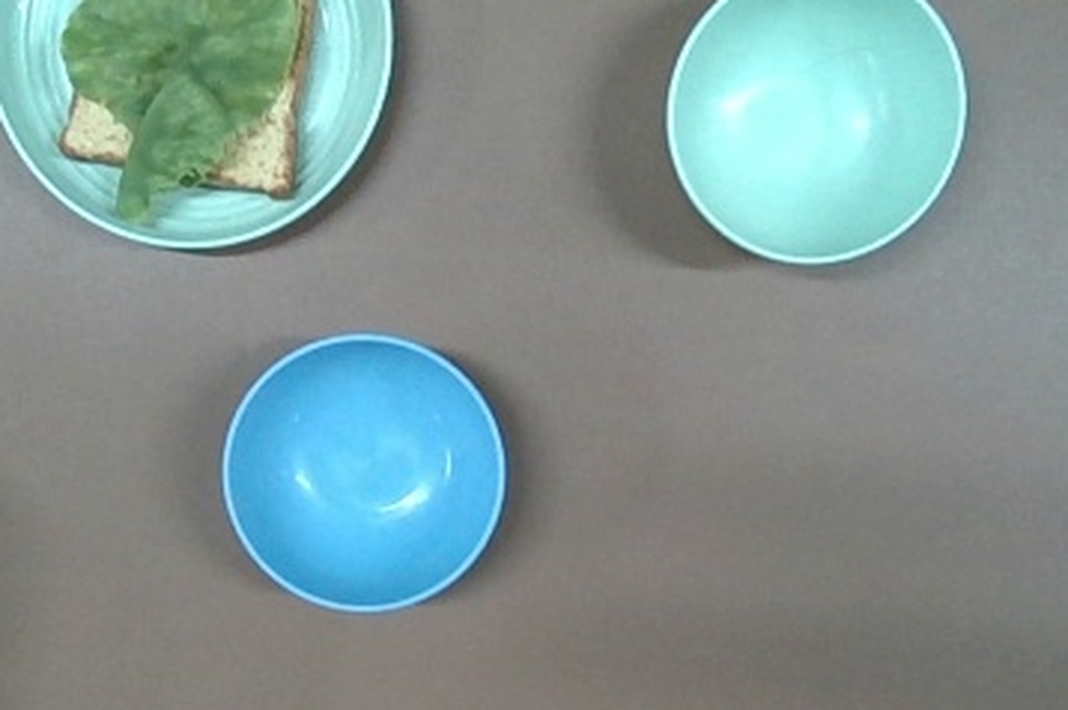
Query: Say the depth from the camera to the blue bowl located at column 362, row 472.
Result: 60.5 cm
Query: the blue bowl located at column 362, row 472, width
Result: 13.9 cm
